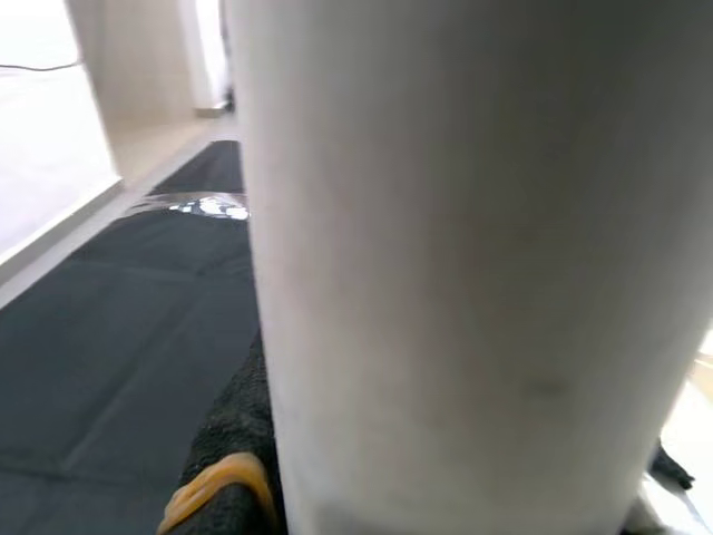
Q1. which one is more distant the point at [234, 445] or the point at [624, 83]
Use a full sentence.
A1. Of the point at [234, 445] and the point at [624, 83], the more distant from the viewpoint is the point at [234, 445].

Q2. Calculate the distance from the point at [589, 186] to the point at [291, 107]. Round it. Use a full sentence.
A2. A straight line from the point at [589, 186] to the point at [291, 107] would be 3 centimeters long.

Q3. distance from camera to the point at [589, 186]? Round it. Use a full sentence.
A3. The image puts the point at [589, 186] at a depth of 4 centimeters.

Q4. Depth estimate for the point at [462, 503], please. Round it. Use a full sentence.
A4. The camera depth at the point at [462, 503] is 6 centimeters.

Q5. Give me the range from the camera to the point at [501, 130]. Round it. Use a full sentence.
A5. The z-distance from the camera to the point at [501, 130] is 4 centimeters.

